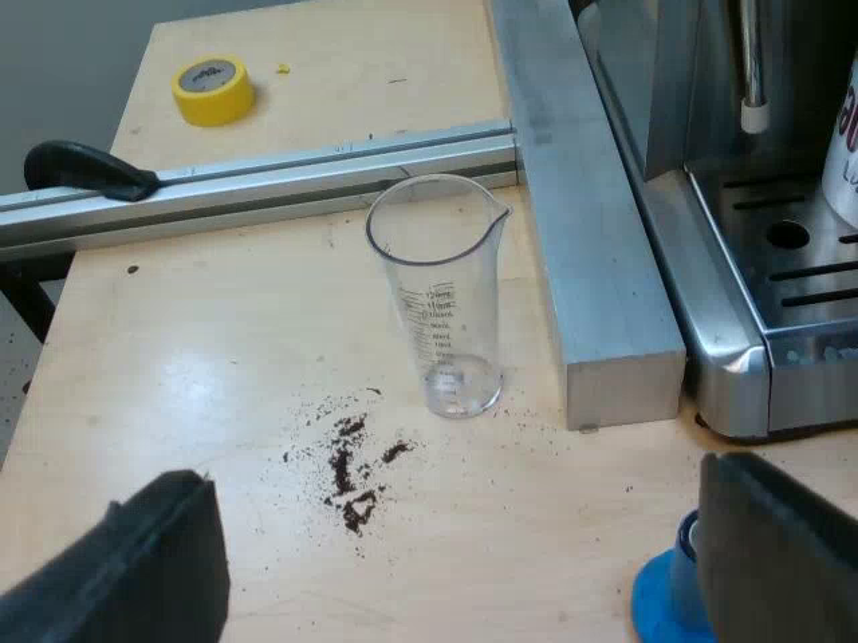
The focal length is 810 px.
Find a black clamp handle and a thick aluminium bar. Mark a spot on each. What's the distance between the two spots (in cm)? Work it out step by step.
Black clamp handle: pixel (81, 168), depth ≈ 50.3 cm
Thick aluminium bar: pixel (590, 228), depth ≈ 40.2 cm
Gap in the image plane ≈ 29.9 cm
Depth gap = 50.3 − 40.2 = 10.1 cm
Total distance = √(gap in the image plane² + depth gap²) = √(29.9² + 10.1²) = 31.6 cm
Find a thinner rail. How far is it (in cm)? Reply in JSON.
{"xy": [267, 181], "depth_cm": 50.2}
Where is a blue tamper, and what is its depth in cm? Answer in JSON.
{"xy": [660, 603], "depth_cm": 31.2}
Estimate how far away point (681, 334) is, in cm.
36.2
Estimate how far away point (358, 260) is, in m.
0.485
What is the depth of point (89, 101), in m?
0.800
